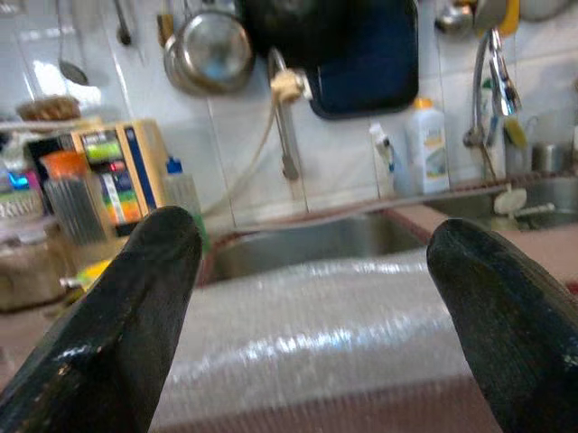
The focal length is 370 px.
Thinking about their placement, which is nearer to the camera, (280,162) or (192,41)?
(192,41)

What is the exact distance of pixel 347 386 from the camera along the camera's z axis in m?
0.378

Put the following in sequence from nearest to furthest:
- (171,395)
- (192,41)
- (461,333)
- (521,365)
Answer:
(521,365) → (461,333) → (171,395) → (192,41)

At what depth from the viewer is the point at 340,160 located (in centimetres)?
90.9

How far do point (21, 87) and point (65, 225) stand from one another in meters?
0.408

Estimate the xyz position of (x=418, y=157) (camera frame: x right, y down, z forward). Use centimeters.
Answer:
(30.5, -13.6, 85.6)

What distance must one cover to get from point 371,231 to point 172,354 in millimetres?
780

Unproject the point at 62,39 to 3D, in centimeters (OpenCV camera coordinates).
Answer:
(-50.8, -39.3, 80.5)

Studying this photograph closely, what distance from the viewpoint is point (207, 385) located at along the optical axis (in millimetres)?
372

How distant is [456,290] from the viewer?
3.43 inches

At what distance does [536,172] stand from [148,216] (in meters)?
1.031

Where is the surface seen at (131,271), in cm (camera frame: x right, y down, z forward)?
(-3.1, 1.1, 7.0)

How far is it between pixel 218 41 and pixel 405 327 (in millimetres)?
622

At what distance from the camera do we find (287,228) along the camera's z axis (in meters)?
0.845

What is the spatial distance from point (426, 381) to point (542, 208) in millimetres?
688

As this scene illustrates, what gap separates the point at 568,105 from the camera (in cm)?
88.0

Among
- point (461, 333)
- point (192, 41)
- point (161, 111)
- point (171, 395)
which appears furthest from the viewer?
point (161, 111)

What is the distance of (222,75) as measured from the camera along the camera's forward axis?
0.738 m

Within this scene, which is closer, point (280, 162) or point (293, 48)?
point (293, 48)

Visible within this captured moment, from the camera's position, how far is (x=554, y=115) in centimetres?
88.3

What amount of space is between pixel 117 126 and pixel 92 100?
0.228m

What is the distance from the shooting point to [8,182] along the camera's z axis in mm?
751
